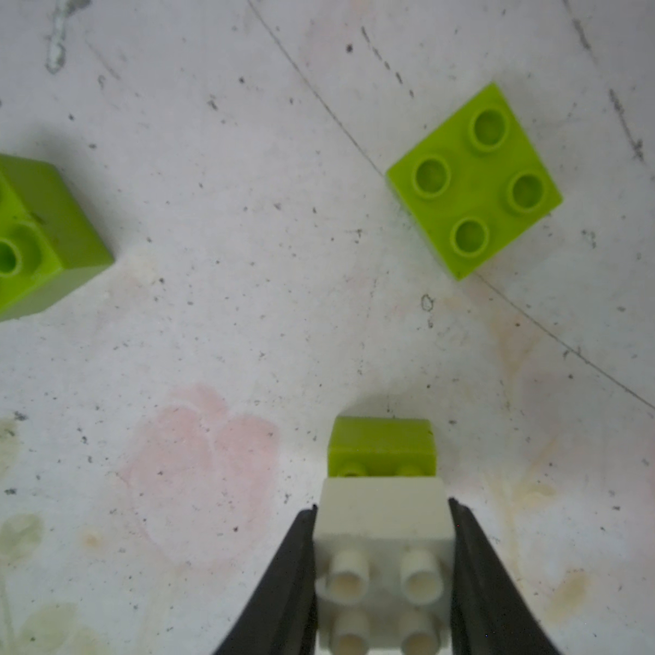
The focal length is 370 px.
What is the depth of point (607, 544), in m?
0.132
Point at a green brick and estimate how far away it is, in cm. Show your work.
Position in the image: (472, 183)
Endpoints: (435, 129), (517, 236)
Apparent size = sqrt((517 - 435)**2 + (236 - 129)**2) = 135 px
Real size ~ 3.2 cm
Distance from the camera = focal length * real size / apparent size = 370 * 3.2 / 135 = 8.8 cm
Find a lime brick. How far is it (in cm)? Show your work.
Position in the image: (374, 446)
Endpoints: (328, 446), (434, 446)
Apparent size = 434 - 328 = 106 px
Real size ~ 3.1 cm
Distance from the camera = focal length * real size / apparent size = 370 * 3.1 / 106 = 10.8 cm
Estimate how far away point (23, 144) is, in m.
0.108
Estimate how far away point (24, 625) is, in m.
0.144
